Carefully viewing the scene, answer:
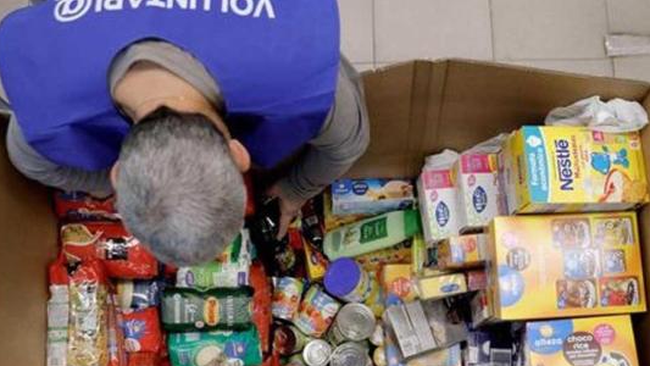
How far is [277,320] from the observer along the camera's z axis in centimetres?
174

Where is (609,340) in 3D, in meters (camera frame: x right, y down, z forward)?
(0.53, 0.30, 1.42)

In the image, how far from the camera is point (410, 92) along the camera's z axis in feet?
4.95

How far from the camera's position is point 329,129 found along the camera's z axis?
3.96 feet

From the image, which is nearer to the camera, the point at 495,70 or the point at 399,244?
the point at 495,70

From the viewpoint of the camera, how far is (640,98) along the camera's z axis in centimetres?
149

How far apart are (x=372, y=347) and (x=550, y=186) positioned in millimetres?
587

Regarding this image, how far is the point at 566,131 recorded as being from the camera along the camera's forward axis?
1439 millimetres

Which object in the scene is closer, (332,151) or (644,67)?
(332,151)

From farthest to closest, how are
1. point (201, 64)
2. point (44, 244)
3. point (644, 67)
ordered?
point (644, 67) > point (44, 244) > point (201, 64)

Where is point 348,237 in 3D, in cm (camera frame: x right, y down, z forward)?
(5, 13, 177)

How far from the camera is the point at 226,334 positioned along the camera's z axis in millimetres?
1603

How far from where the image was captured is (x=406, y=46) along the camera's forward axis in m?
2.12

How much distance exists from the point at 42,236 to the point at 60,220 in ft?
0.26

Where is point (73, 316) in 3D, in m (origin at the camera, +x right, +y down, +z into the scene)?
(-0.49, 0.26, 1.50)

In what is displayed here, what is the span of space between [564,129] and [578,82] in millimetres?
104

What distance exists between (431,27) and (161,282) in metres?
1.04

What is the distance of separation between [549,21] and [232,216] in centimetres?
149

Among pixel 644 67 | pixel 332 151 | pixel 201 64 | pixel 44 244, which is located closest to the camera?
pixel 201 64

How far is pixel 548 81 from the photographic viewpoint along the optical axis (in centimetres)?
147

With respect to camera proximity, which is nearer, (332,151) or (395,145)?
(332,151)

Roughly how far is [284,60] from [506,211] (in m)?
0.70

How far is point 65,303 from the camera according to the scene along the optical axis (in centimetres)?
150
